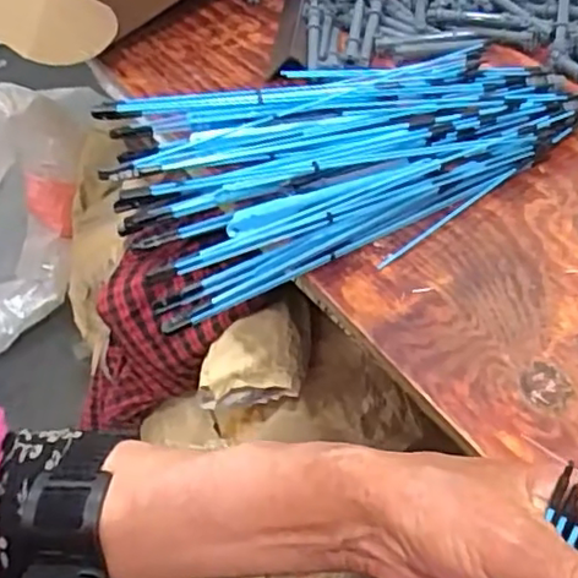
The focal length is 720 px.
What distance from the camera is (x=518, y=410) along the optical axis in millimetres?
394

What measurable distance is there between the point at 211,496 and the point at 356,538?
68mm

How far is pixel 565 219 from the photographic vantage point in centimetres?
49.3

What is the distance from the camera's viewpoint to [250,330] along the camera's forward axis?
788mm

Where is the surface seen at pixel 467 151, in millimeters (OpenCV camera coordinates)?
(127, -98, 498)

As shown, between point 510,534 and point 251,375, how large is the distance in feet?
1.612

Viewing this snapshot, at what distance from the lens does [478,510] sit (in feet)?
0.907

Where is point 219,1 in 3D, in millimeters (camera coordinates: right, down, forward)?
(-77, -321, 794)

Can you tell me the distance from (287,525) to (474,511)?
0.087 metres

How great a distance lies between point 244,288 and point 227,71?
0.986 feet

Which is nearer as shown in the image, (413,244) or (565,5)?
(413,244)

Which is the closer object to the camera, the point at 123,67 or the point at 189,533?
the point at 189,533

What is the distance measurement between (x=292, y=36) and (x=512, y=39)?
21.5cm

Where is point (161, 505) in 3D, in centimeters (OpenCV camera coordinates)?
(-5.6, 9.6, 33.7)

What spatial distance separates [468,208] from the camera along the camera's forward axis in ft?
1.669

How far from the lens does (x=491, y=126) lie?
50.9 centimetres

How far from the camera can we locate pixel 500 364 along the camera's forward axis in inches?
16.44

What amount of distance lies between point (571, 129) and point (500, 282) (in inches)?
6.44

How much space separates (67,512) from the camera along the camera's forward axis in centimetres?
33.9

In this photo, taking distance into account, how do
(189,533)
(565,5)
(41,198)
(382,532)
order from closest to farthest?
(382,532) → (189,533) → (565,5) → (41,198)

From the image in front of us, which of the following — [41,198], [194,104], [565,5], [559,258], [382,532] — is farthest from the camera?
[41,198]

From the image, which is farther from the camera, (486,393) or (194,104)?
(194,104)

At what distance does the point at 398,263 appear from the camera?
0.484 metres
